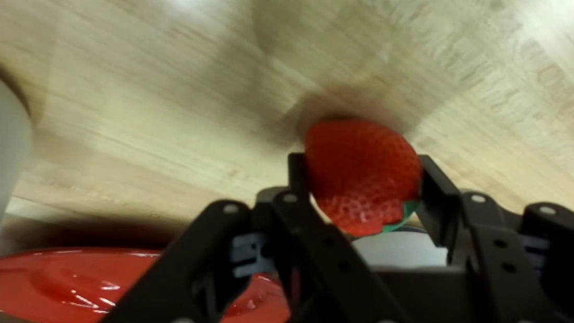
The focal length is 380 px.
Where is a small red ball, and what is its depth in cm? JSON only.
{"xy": [359, 168], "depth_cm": 14.0}
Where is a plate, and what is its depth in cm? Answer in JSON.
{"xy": [58, 282], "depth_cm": 32.2}
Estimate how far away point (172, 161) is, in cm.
18.5
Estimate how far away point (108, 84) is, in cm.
14.3
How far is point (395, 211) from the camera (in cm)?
14.1
